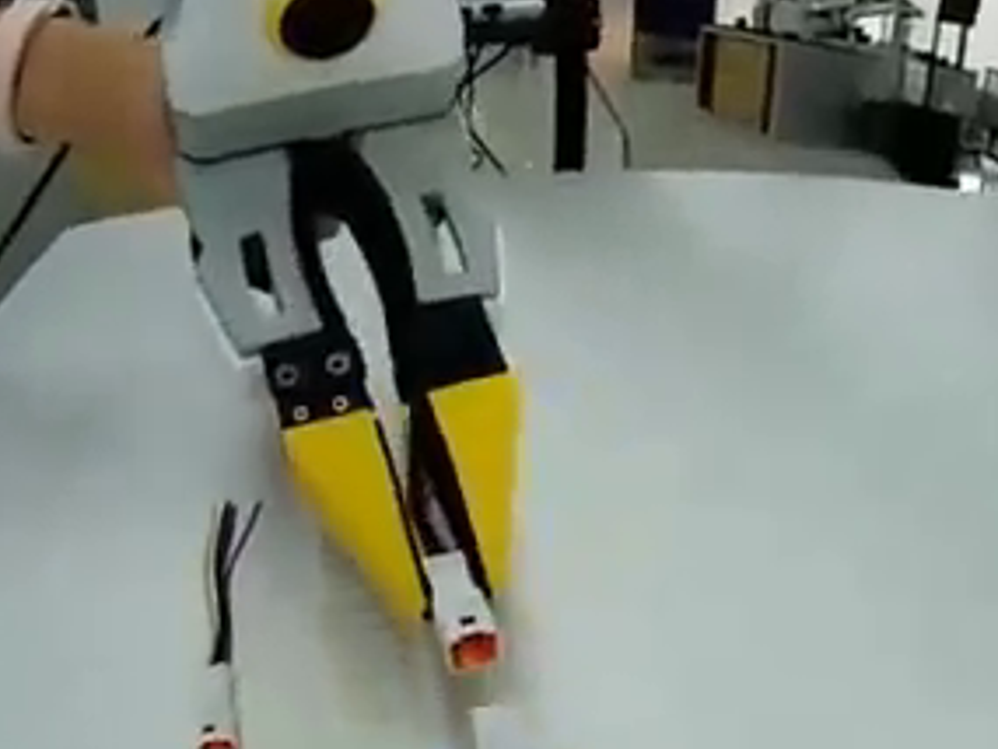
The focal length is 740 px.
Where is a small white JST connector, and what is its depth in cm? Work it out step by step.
Location: (467, 624)
Edges: (442, 556), (479, 669)
Apparent size = √((479 − 442)² + (669 − 556)²) = 119 px
Real size ≈ 2.7 cm
Depth = focal length × real size ÷ apparent size = 740 × 2.7 ÷ 119 = 16.8 cm
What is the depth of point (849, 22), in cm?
431.6
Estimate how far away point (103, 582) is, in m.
0.221
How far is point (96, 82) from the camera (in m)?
0.198
